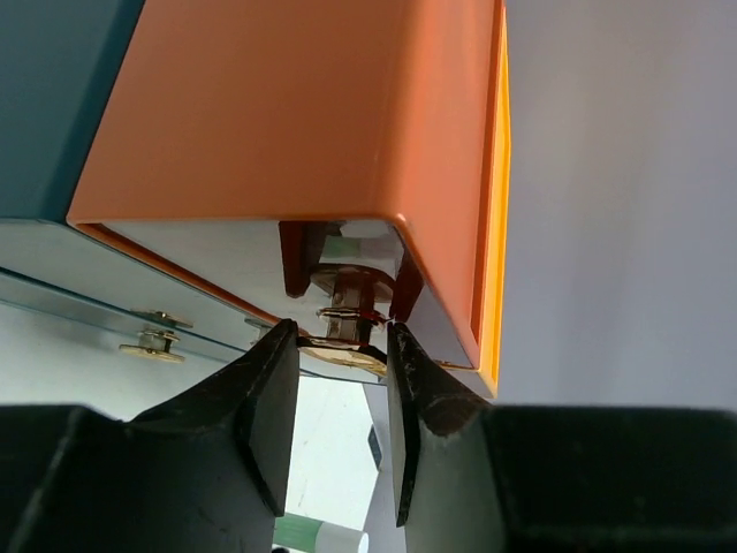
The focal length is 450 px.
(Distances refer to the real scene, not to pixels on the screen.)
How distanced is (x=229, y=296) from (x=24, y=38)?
88mm

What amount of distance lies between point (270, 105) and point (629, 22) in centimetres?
40.2

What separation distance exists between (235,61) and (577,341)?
59.4cm

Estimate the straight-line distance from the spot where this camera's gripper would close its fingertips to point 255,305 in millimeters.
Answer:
36

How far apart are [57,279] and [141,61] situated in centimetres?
9.1

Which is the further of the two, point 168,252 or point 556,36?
point 556,36

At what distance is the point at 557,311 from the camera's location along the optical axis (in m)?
0.56

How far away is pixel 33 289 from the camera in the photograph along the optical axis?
6.99 inches

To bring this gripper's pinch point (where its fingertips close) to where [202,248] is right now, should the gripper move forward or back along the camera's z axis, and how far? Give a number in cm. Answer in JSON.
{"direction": "back", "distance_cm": 4.6}

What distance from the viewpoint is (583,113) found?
1.356 feet

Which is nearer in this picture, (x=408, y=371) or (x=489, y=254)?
(x=408, y=371)

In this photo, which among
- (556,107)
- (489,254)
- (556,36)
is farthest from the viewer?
(556,107)

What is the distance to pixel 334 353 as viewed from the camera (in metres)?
0.14

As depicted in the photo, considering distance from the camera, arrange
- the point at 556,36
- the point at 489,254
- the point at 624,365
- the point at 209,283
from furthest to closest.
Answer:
the point at 624,365
the point at 556,36
the point at 489,254
the point at 209,283

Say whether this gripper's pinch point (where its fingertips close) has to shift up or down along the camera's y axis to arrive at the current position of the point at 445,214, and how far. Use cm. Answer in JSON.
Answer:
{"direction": "up", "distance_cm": 3.5}

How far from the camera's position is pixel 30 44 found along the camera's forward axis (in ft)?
0.38

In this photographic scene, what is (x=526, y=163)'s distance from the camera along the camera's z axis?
1.503 ft

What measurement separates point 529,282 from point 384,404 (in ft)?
1.19

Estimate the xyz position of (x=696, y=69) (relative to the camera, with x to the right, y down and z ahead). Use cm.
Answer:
(27.8, -17.4, 36.9)

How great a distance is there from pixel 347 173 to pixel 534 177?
436 mm

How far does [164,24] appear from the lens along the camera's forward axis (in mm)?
103

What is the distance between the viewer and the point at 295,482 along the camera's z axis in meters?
0.55

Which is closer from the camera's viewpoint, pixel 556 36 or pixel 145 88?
pixel 145 88

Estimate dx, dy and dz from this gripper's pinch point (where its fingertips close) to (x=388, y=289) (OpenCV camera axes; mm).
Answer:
(13, -14, -28)

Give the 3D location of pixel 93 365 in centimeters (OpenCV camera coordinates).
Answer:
(-17.0, 5.4, 28.6)

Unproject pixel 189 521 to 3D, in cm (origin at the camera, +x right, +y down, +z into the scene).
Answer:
(-2.4, 3.3, 6.2)

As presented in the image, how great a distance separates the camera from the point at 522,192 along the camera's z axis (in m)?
0.48
